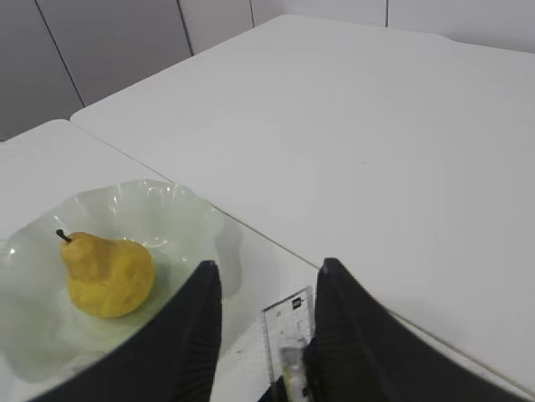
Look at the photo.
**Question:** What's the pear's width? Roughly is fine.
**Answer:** Probably around 0.07 m.

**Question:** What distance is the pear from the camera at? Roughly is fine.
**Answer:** 0.36 m, roughly.

